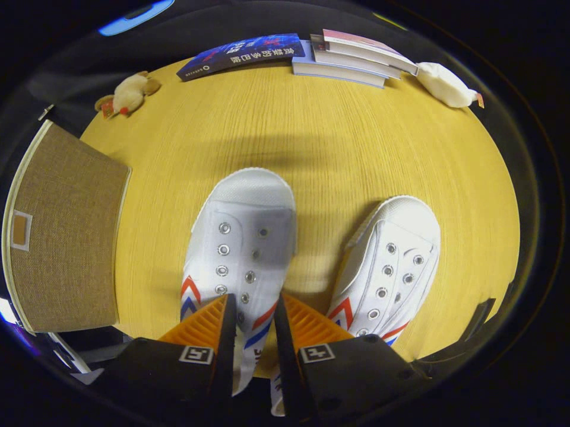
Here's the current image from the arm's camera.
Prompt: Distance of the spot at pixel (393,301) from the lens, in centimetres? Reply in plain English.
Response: Seen from the camera, the spot at pixel (393,301) lies at a depth of 11.1 cm.

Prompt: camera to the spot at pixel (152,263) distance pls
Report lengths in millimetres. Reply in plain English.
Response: The estimated depth of the spot at pixel (152,263) from the camera is 182 mm.

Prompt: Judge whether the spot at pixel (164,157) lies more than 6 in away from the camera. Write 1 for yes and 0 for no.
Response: 1

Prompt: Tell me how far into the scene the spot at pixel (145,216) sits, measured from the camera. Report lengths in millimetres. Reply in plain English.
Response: The distance from the camera to the spot at pixel (145,216) is 200 mm.

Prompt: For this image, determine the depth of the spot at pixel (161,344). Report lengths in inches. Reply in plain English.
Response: The spot at pixel (161,344) sits 2.1 in from the camera.

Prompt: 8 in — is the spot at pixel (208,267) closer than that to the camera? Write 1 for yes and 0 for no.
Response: 1

